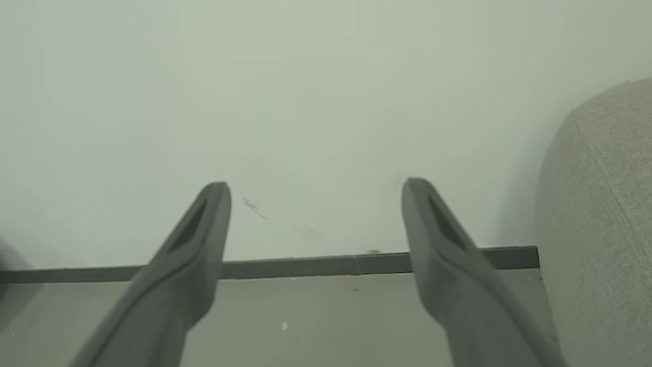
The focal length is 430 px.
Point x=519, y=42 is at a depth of 19.5 inches.
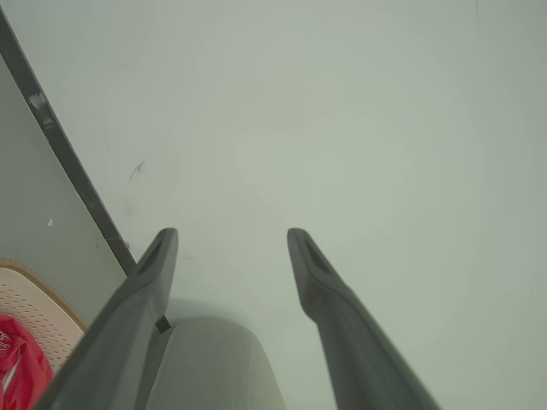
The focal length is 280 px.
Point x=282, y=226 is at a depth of 26.1 inches.
